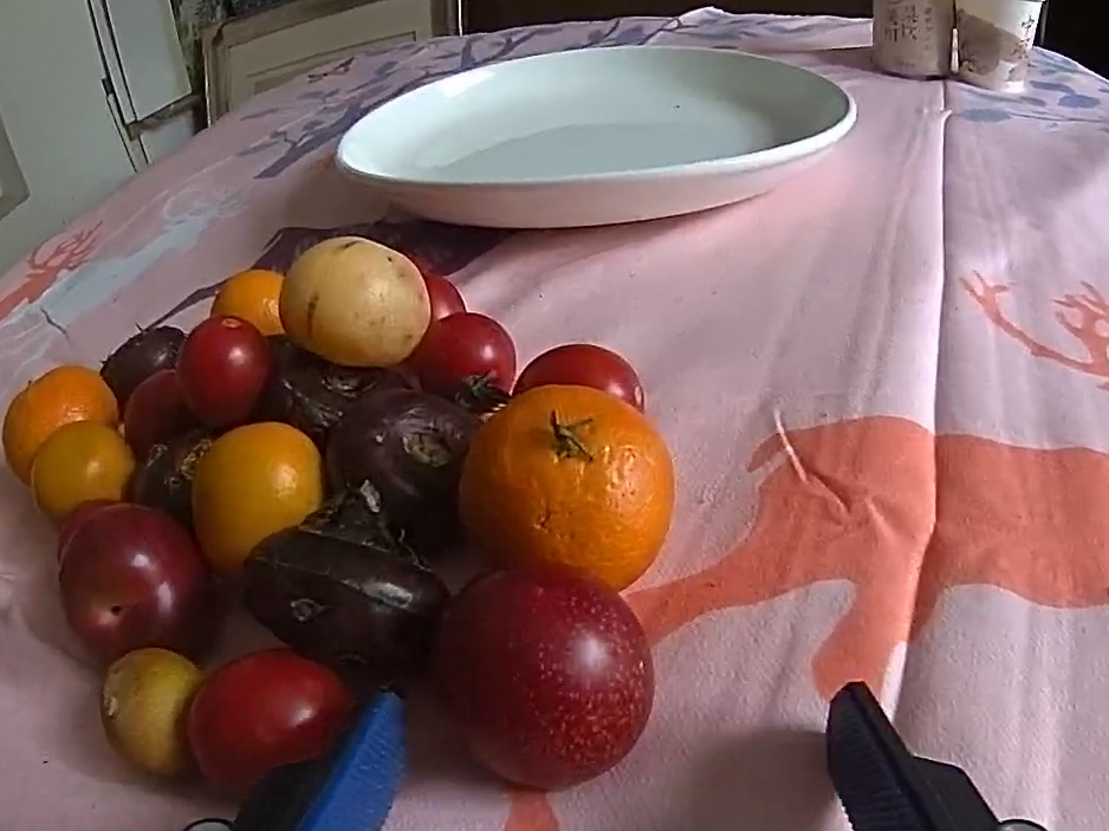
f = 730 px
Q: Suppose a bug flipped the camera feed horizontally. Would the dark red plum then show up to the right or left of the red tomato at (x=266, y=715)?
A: left
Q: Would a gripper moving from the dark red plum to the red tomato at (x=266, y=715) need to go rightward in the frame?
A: no
